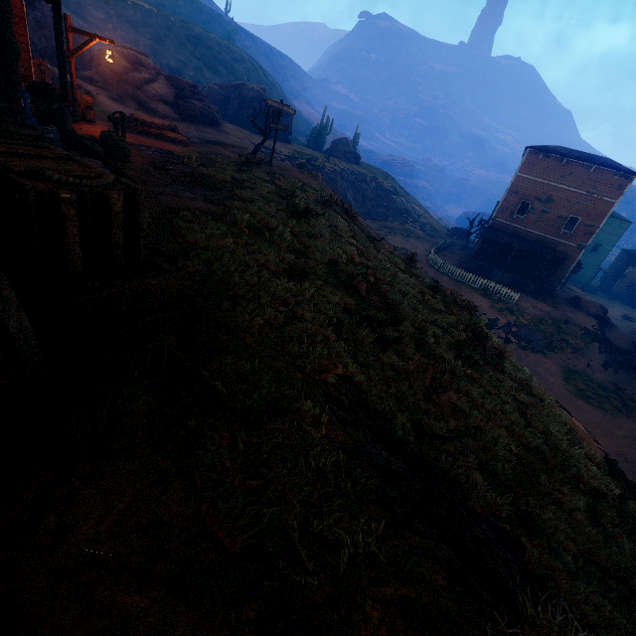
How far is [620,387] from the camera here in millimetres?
22609

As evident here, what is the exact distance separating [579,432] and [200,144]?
21187mm

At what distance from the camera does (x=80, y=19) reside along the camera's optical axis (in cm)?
4469

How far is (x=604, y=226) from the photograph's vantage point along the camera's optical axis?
47688 mm

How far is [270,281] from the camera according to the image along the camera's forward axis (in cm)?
515

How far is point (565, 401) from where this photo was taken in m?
18.8

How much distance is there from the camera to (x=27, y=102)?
4.62m

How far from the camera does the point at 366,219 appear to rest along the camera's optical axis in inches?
1602

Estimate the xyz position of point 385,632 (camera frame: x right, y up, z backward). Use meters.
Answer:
(0.23, -1.06, -1.07)

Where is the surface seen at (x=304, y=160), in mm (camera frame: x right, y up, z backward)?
(-1569, 18419, -37188)

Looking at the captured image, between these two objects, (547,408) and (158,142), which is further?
(158,142)

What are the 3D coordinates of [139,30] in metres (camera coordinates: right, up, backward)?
(-26.66, 43.00, -47.53)

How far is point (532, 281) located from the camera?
29688 millimetres

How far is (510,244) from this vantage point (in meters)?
28.5

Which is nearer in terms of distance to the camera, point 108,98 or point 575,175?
point 108,98

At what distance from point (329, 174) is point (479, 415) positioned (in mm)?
37593

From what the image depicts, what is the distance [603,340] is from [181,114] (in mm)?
39690

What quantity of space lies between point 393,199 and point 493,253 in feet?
61.8

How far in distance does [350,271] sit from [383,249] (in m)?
5.90

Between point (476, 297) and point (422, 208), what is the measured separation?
32.8 meters

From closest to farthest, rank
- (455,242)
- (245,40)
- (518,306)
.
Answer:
(518,306) < (455,242) < (245,40)

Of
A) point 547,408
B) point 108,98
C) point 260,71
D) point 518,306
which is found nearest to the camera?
point 547,408

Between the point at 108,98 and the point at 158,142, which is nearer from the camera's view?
the point at 158,142
